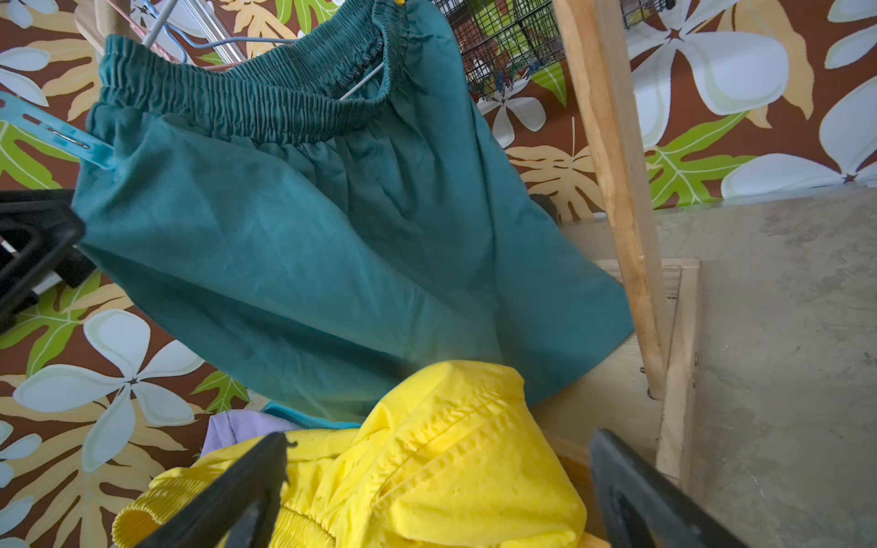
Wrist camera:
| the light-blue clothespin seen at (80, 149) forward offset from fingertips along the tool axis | 12 cm. |
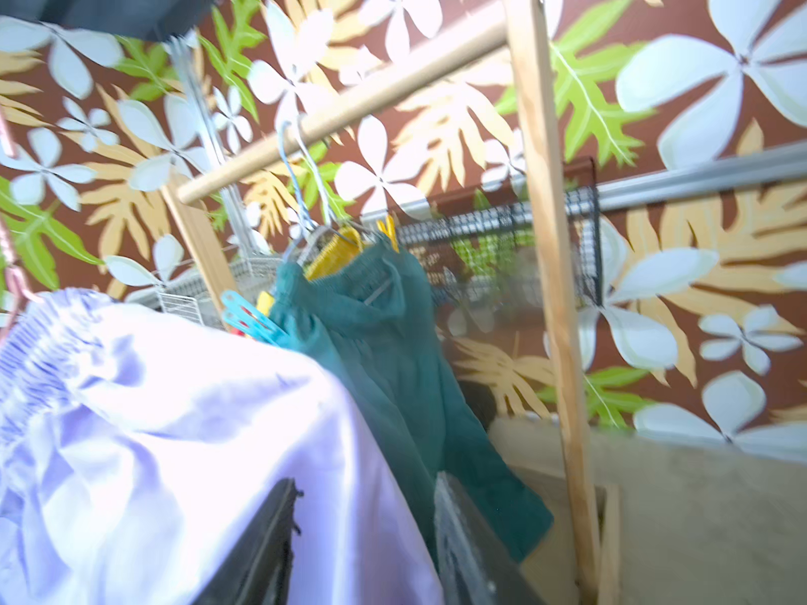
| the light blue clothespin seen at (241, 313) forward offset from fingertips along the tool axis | 16 cm. |
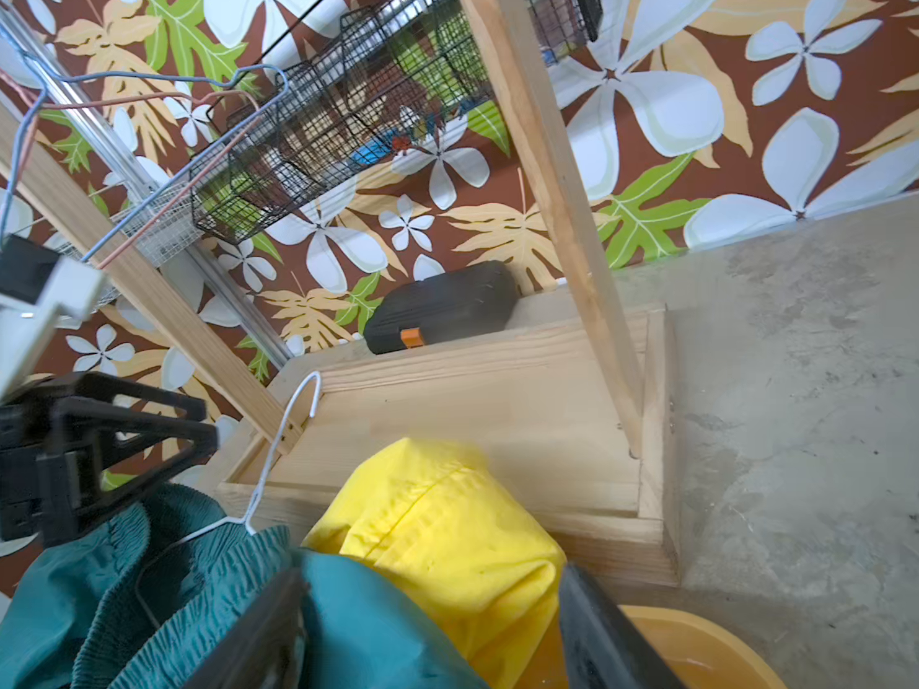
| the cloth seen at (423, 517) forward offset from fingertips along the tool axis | 11 cm. |
